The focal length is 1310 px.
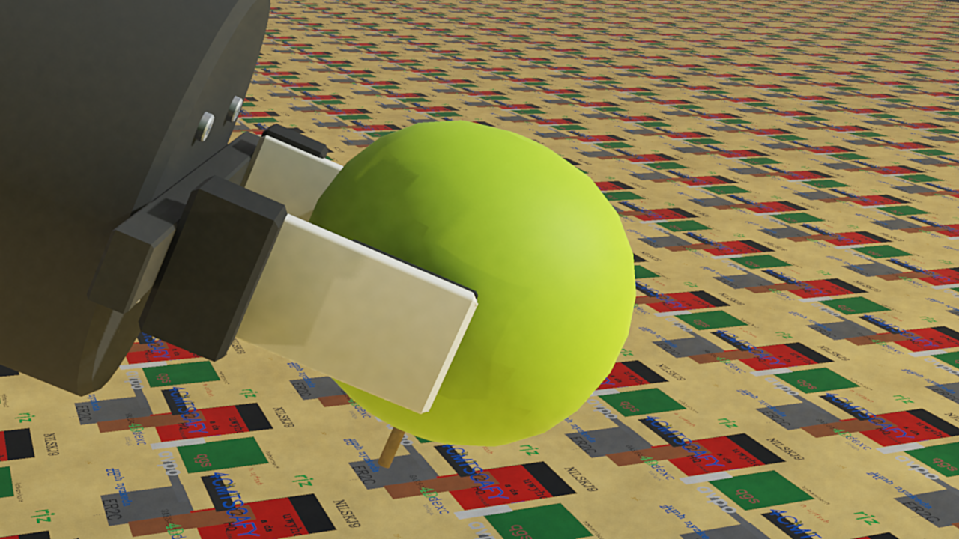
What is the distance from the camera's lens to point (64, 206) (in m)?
0.197

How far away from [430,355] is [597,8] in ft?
14.978

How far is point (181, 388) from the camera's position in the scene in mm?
1030

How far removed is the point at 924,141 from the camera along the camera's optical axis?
223.4 centimetres

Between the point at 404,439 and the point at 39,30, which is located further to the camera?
the point at 404,439

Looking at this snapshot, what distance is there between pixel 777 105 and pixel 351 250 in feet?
8.117

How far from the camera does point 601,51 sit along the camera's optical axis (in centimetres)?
337.5

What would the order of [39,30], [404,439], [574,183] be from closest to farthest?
[39,30], [574,183], [404,439]

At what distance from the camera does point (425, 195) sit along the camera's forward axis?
0.713 ft

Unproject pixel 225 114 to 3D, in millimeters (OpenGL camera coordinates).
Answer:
(-48, 29, -249)

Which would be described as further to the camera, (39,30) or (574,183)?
(574,183)

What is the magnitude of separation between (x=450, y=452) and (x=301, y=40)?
2.577 metres

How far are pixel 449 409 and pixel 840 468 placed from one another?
76.1 centimetres

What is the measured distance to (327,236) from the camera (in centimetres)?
20.3

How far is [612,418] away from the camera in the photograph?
100.1cm

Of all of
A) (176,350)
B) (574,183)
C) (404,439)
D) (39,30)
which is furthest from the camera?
(176,350)

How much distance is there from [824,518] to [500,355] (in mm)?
688

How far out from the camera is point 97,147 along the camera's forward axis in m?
0.197

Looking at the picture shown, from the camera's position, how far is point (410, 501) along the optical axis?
0.852 meters

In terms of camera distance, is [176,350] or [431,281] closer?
[431,281]

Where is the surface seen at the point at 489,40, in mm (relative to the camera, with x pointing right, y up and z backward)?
(27, 620, -3539)

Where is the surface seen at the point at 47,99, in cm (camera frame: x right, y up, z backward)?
(-6.5, 2.5, -19.6)

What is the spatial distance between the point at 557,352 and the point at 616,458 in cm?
72.5
